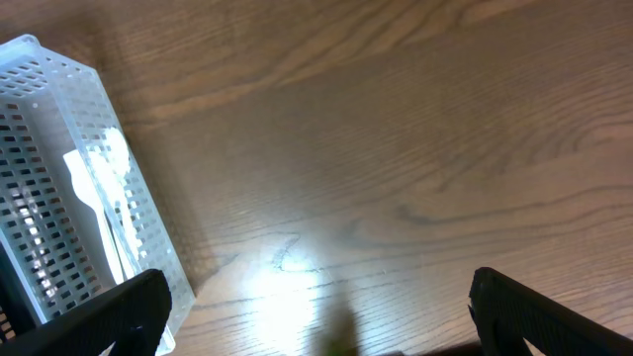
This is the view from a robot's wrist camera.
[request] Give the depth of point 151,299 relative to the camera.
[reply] 8.9 cm
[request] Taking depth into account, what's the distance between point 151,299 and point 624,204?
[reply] 50.5 cm
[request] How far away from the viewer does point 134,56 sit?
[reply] 38.4 cm
